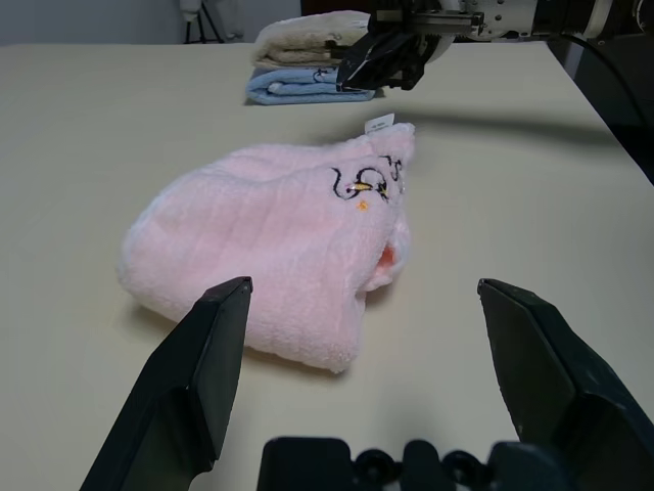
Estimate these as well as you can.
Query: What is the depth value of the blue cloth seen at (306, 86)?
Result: Close to 19.3 in.
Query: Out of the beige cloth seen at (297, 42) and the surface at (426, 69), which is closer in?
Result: The closer one is the beige cloth seen at (297, 42).
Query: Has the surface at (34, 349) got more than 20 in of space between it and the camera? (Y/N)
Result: N
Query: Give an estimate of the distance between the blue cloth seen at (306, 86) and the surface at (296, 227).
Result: 12.9 in or so.
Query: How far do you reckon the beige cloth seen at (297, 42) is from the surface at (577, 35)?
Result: 11.2 in or so.
